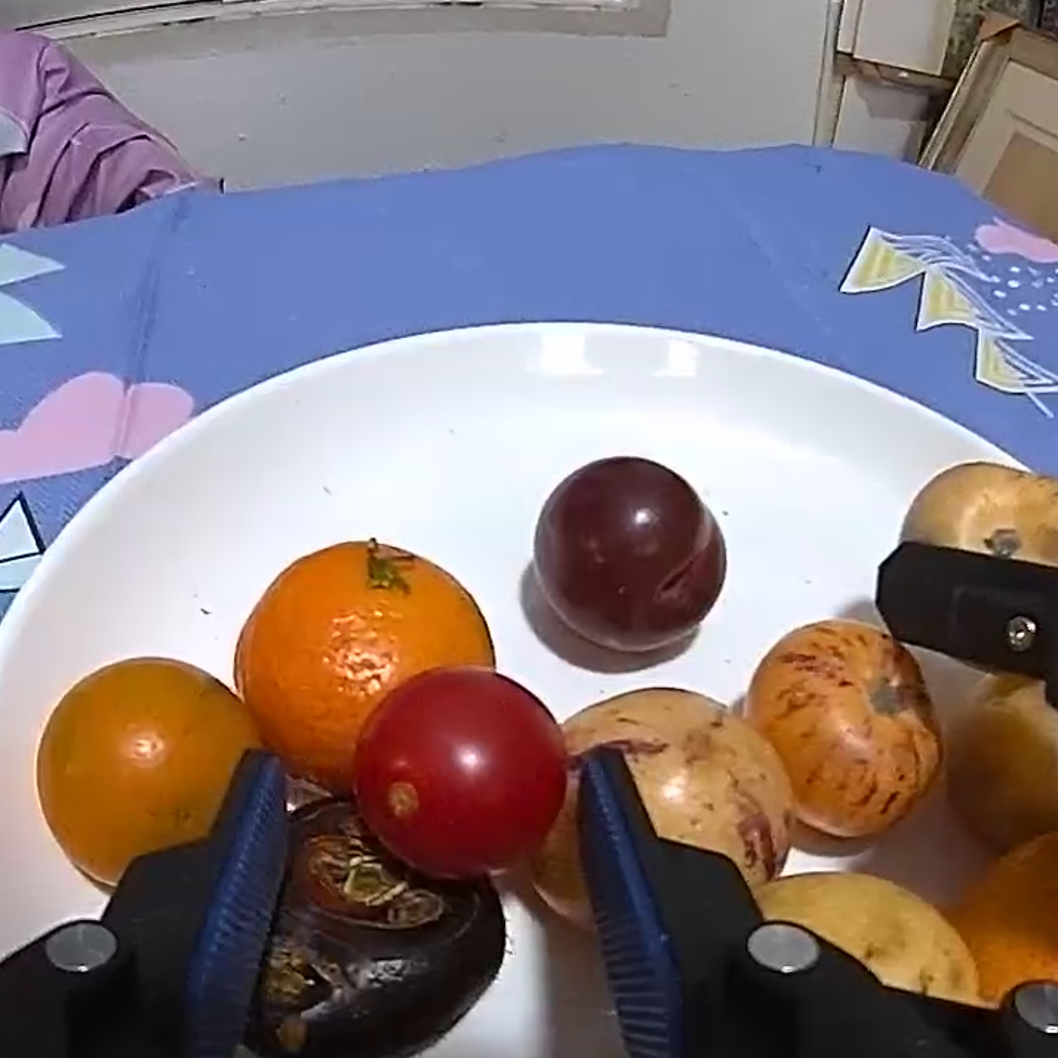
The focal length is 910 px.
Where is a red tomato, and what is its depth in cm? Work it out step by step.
Pixel: (455, 763)
Edges: (460, 667), (460, 876)
Size in pixels = 876 − 667 = 209 px
Real size ≈ 2.9 cm
Depth = focal length × real size / size in pixels = 910 × 2.9 / 209 = 12.6 cm
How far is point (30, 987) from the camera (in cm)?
6.9
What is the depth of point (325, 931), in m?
0.120
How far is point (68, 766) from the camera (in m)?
0.129
